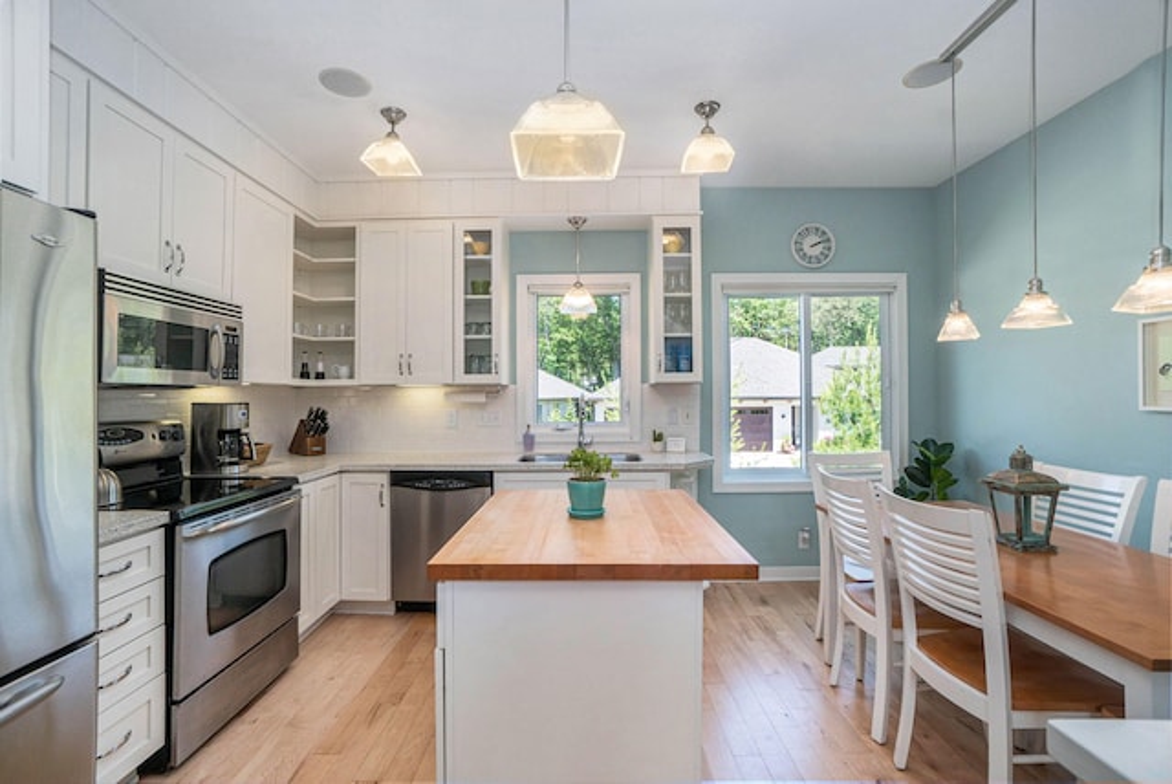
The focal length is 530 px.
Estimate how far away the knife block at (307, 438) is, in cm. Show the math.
Edges: (304, 419), (304, 456)
True span ≈ 25.5 cm
Span in the image = 456 − 419 = 37 px
Distance from the camera = focal length × true span / span in the image = 530 × 25.5 / 37 = 365.3 cm
